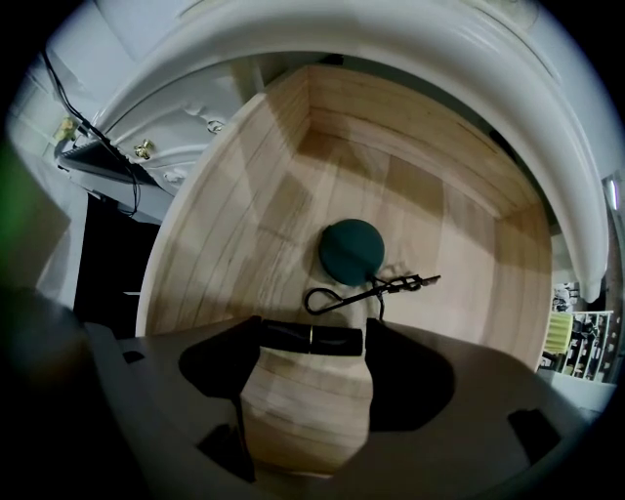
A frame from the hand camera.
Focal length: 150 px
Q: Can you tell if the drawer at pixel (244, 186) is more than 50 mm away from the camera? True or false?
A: True
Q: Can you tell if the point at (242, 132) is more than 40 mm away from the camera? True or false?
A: True
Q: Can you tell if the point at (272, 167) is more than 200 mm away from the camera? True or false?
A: False
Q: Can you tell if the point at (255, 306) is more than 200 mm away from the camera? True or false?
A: False
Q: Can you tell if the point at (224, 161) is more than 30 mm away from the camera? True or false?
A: True
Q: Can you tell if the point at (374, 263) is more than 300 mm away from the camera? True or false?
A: False
